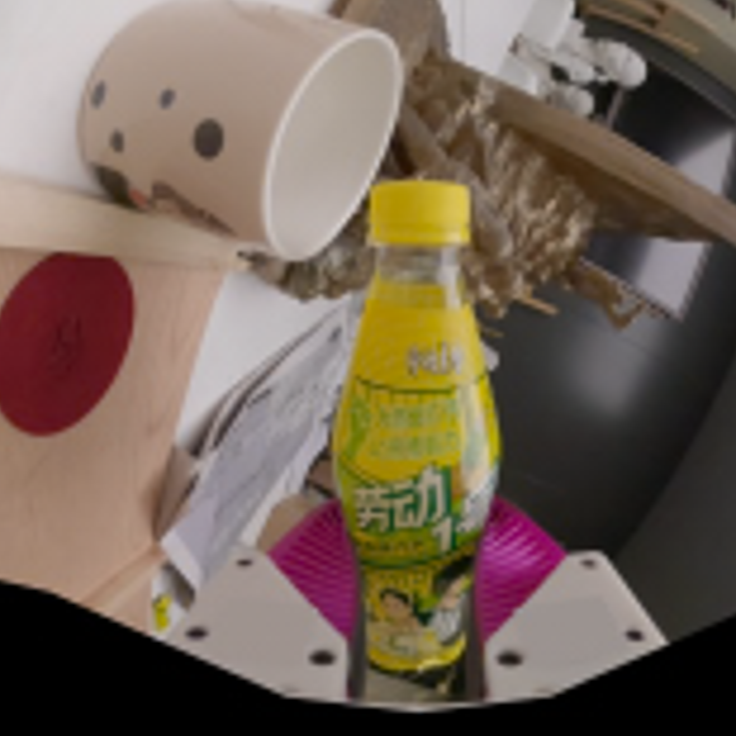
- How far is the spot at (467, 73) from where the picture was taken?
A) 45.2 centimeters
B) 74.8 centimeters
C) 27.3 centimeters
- C
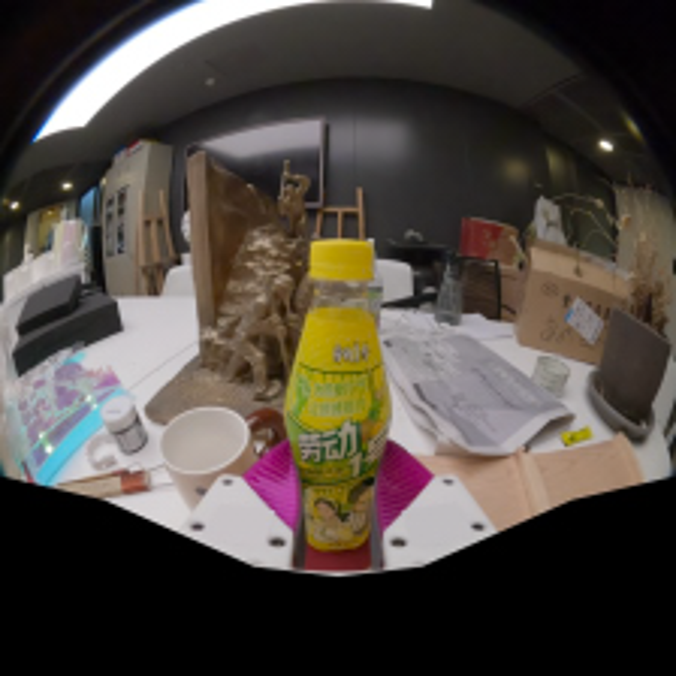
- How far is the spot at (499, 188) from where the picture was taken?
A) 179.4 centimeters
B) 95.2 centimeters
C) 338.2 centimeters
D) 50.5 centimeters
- A
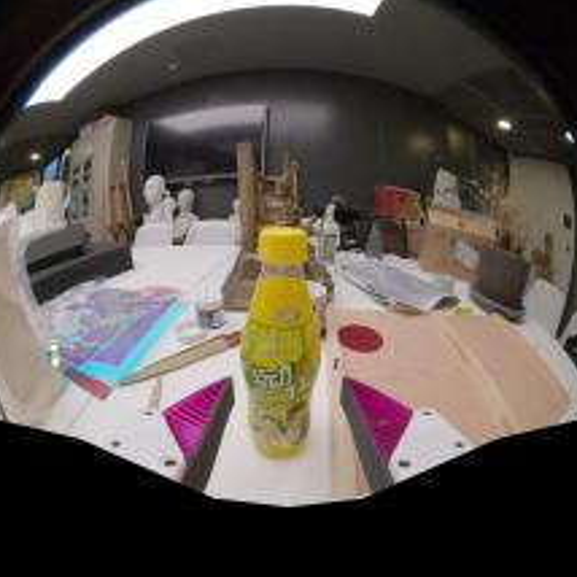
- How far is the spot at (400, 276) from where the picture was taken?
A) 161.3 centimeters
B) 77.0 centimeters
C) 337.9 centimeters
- B
